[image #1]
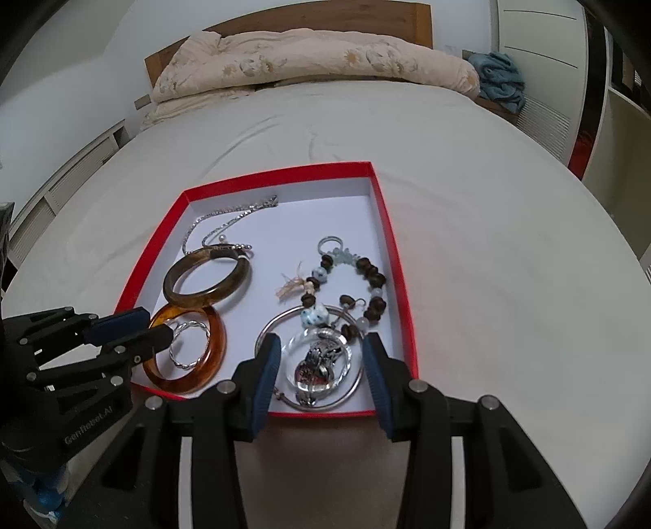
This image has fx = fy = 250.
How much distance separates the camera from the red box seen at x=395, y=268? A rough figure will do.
6 in.
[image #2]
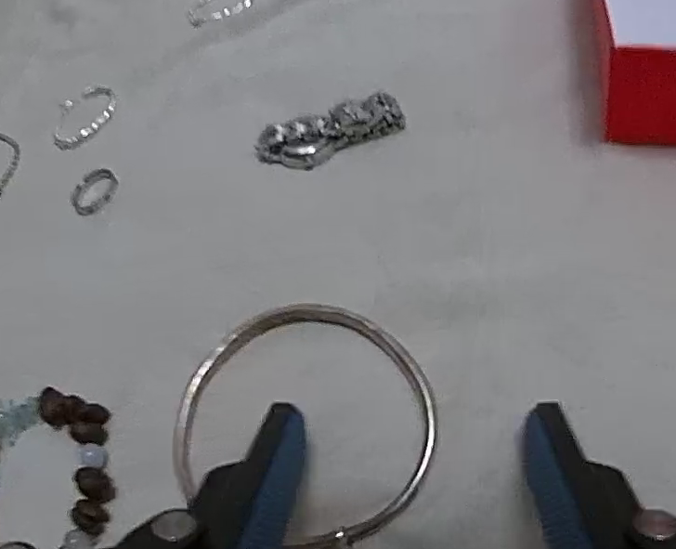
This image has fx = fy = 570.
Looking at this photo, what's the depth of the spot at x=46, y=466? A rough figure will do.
6 in.
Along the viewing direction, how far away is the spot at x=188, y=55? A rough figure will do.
10 in.
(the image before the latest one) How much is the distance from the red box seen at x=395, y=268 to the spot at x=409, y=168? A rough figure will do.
8 in.
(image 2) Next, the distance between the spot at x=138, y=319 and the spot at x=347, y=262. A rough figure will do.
3 in.
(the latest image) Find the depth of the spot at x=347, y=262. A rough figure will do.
6 in.
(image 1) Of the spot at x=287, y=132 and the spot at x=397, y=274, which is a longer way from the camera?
The spot at x=287, y=132.
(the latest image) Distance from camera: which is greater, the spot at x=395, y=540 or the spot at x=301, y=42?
The spot at x=301, y=42.
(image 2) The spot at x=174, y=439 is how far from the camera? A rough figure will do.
6 in.
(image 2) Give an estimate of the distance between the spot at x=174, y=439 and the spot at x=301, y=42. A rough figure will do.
7 in.
